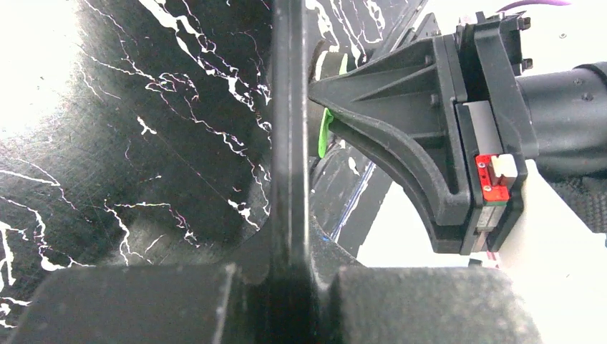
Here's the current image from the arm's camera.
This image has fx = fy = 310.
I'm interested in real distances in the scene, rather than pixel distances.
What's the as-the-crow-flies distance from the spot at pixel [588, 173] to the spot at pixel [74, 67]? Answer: 10.6 inches
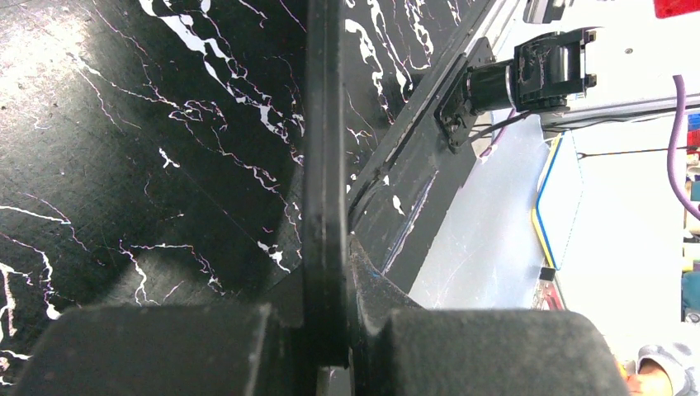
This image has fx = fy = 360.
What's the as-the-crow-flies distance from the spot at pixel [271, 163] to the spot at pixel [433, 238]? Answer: 9.9 inches
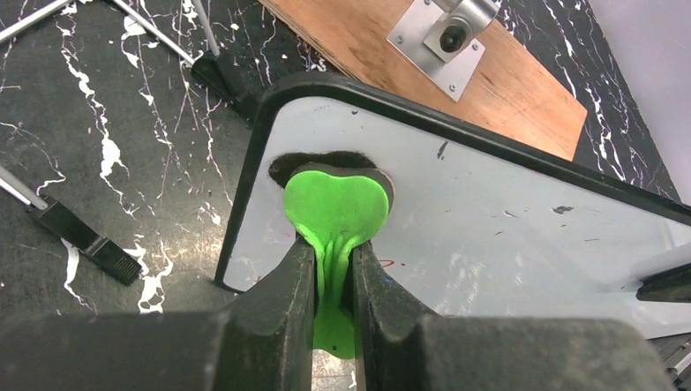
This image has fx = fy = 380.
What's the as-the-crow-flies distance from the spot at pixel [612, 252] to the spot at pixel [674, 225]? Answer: 1.1 inches
